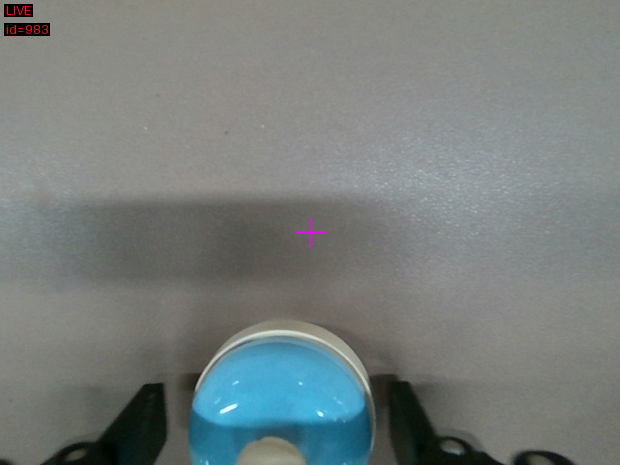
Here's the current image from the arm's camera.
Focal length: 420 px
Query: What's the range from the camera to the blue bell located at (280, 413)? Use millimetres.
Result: It's roughly 116 mm from the lens.
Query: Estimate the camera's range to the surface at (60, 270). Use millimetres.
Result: Maybe 153 mm.
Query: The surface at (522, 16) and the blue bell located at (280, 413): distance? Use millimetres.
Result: Straight line: 149 mm.
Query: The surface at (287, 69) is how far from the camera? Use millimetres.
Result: Roughly 146 mm.
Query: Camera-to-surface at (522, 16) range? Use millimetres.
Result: 142 mm, roughly.
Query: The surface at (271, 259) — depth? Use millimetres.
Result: Maybe 150 mm.
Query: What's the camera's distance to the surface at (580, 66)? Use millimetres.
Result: About 142 mm.
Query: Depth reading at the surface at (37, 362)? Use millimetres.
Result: The depth is 154 mm.
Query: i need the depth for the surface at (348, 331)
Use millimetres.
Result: It's about 150 mm away.
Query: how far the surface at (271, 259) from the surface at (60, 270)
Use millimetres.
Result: Approximately 78 mm.
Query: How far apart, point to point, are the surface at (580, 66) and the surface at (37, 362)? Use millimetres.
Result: That's roughly 220 mm.
